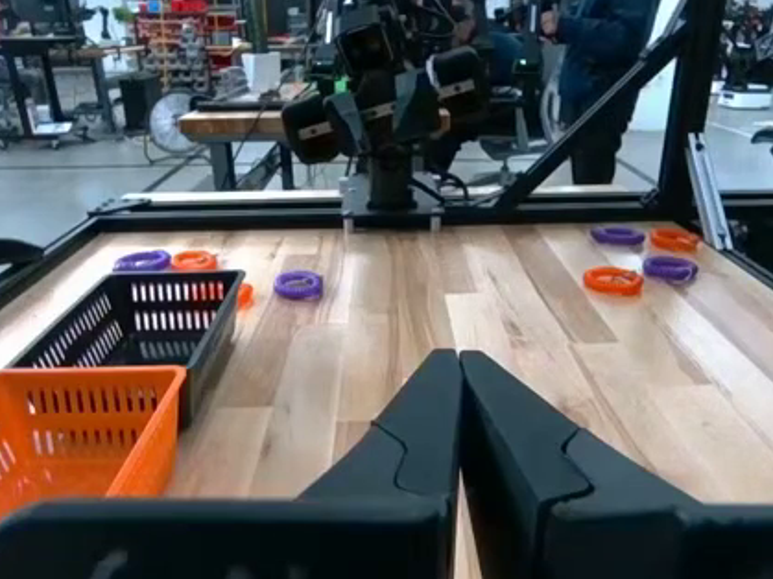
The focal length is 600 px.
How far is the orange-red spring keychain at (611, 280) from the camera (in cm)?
55.9
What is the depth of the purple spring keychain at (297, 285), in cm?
60.0
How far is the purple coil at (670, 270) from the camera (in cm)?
57.8
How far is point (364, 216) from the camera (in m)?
0.731
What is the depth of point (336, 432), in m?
0.378
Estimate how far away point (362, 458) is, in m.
0.066
